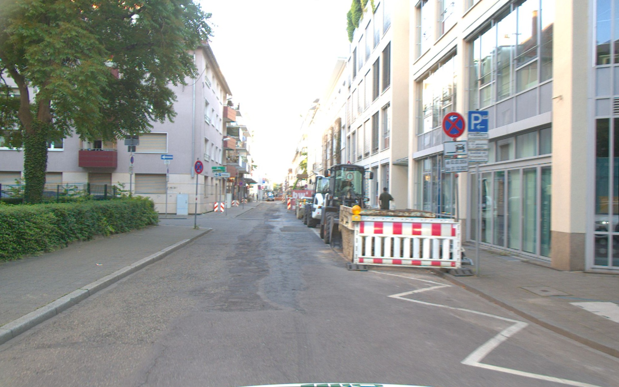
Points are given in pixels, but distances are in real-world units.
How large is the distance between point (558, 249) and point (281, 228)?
13.4 metres

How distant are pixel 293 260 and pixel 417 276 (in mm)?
3032

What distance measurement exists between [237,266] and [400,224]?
3.52 metres

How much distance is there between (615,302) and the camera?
7459 millimetres

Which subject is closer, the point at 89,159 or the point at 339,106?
the point at 89,159

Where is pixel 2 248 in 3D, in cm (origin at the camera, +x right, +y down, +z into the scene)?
(-629, 112, 1049)

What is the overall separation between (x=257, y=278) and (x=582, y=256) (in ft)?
21.9

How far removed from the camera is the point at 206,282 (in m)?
8.79

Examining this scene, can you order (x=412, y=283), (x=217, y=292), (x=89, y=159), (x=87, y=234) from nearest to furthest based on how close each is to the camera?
(x=217, y=292)
(x=412, y=283)
(x=87, y=234)
(x=89, y=159)

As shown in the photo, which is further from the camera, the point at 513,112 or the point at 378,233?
the point at 513,112

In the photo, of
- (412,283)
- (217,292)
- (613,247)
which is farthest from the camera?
(613,247)

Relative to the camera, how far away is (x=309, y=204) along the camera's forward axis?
91.0ft

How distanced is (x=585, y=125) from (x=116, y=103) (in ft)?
60.8

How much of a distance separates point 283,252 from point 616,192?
25.2 ft

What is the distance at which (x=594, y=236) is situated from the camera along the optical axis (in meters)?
10.7

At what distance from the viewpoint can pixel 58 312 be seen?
6.96 m

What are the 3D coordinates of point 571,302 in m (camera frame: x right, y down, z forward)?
(3.75, 1.55, 7.59)

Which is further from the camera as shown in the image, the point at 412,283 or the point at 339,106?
the point at 339,106

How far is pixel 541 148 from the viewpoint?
1244cm

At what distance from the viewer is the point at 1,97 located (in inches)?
896

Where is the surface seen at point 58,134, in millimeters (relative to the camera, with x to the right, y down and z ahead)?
(-11175, -2333, 22703)

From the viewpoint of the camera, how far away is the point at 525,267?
35.3 ft

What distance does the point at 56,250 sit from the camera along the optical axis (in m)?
12.4
